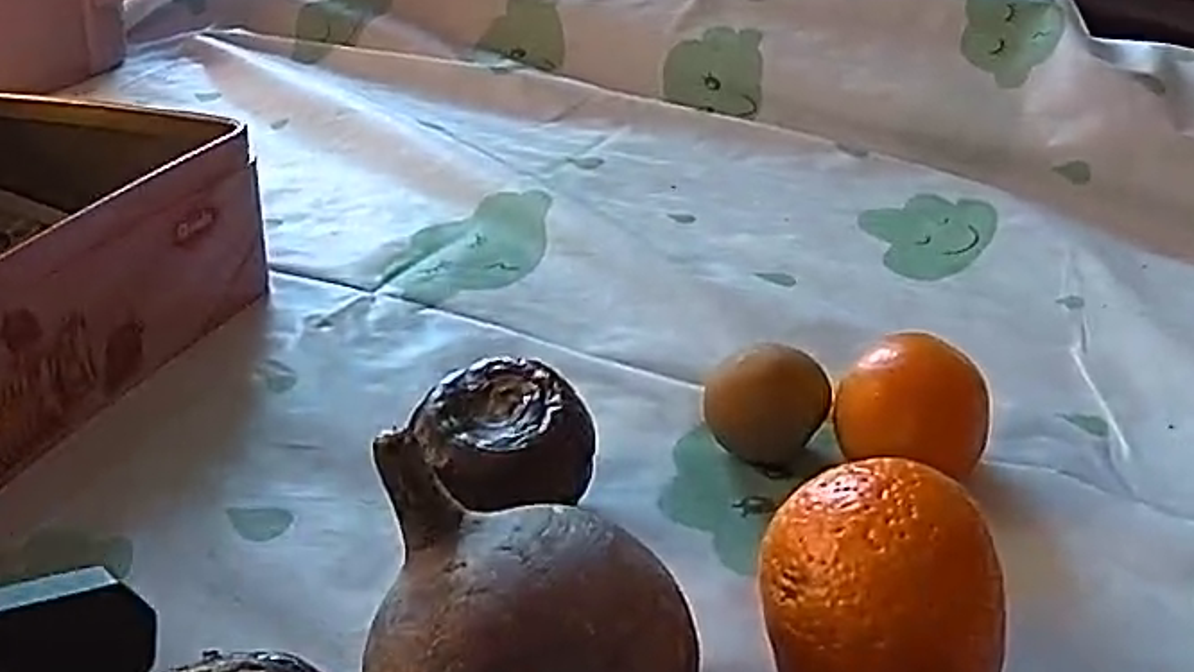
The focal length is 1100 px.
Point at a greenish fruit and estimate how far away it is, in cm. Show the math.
Pixel: (766, 404)
Opposite edges: (732, 455), (800, 349)
Apparent size = sqrt((800 - 732)^2 + (455 - 349)^2) = 126 px
Actual size ≈ 2.7 cm
Distance from the camera = focal length * actual size / apparent size = 1100 * 2.7 / 126 = 23.6 cm
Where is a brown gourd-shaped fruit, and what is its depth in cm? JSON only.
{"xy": [531, 649], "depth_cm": 13.6}
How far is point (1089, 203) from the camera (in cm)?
38.1
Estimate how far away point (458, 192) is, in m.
0.35
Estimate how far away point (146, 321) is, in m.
0.25
